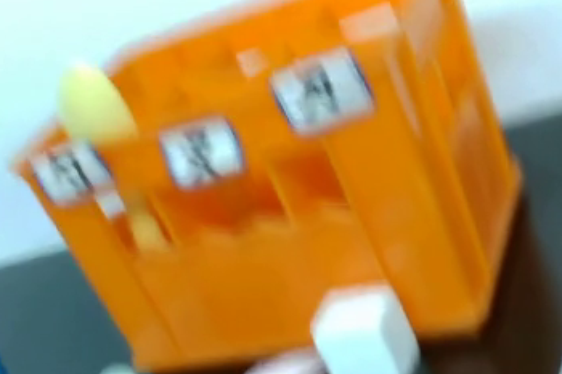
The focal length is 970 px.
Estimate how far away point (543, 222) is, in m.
0.496
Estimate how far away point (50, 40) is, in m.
0.628
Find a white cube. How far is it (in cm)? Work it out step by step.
Location: (363, 337)
Endpoints: (314, 345), (415, 337)
Span in the image = √((415 - 314)² + (345 - 337)²) = 101 px
Real span ≈ 4.7 cm
Depth = focal length × real span / span in the image = 970 × 4.7 / 101 = 45.1 cm
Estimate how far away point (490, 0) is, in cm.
56.2
